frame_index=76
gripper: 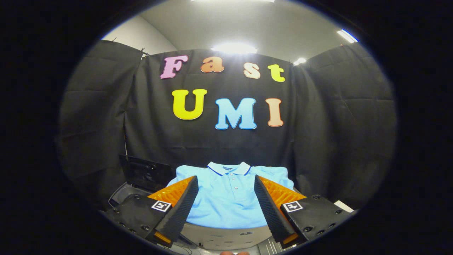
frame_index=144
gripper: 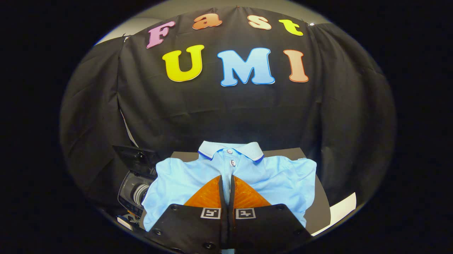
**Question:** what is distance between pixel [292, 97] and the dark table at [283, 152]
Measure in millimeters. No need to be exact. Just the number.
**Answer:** 581

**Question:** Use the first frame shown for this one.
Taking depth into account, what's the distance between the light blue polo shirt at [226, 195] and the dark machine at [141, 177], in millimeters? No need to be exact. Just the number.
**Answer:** 528

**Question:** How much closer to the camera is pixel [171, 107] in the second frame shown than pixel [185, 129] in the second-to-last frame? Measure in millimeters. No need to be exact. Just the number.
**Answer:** 181

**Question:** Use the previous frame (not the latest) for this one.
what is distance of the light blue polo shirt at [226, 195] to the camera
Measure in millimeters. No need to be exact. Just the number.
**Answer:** 255

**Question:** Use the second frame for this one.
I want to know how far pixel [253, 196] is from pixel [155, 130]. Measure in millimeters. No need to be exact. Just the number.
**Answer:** 1003

